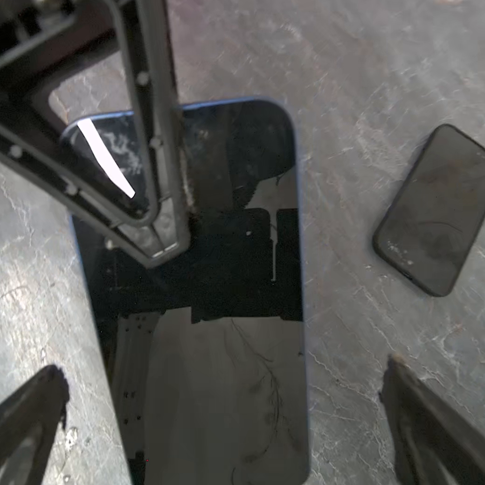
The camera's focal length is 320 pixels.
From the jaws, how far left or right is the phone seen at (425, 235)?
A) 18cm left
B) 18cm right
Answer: B
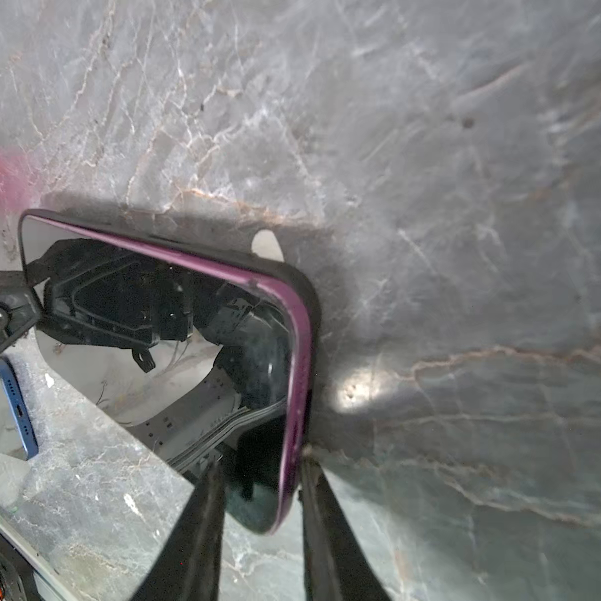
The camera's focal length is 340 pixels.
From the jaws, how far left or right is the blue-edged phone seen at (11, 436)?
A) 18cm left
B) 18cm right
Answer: A
